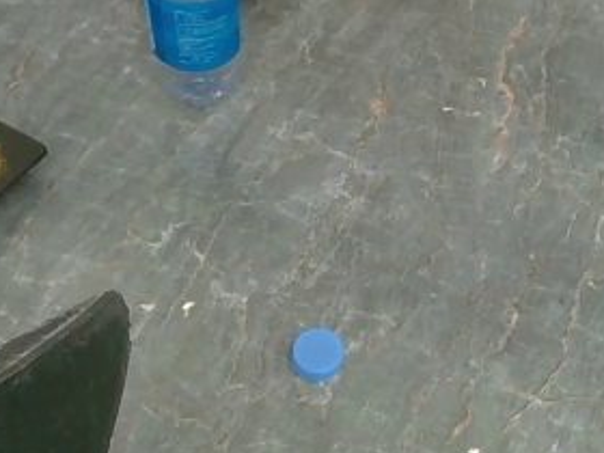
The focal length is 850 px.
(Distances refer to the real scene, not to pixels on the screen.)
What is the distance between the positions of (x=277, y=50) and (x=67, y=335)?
0.605 meters

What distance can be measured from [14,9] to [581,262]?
1.648ft

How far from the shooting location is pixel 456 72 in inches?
27.68

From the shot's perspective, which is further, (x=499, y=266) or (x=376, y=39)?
(x=376, y=39)

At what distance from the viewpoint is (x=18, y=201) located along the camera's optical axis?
60.4cm

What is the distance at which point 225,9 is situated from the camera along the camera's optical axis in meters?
0.593

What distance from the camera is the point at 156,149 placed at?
2.089ft

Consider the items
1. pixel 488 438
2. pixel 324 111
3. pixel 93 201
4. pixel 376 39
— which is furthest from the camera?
pixel 376 39

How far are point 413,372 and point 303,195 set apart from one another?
158 mm

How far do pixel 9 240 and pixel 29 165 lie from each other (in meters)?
0.054

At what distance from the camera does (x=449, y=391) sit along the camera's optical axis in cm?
52.9

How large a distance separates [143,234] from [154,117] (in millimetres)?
109

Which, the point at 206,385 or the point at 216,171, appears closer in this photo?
the point at 206,385

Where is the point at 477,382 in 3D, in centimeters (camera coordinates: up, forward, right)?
(-10.0, 53.3, 11.2)

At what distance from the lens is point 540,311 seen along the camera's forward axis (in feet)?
1.860

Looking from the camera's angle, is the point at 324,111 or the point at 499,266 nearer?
the point at 499,266

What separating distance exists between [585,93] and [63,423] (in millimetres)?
651

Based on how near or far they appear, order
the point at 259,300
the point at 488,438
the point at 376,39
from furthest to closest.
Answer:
the point at 376,39
the point at 259,300
the point at 488,438

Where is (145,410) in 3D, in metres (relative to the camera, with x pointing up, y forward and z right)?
(-0.110, 0.516, -0.092)

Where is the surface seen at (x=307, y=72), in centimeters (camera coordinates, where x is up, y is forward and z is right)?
(12.7, 69.4, 0.5)

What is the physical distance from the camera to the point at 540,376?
1.763 feet

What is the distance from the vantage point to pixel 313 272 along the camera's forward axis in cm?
57.9

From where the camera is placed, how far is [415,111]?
0.674m
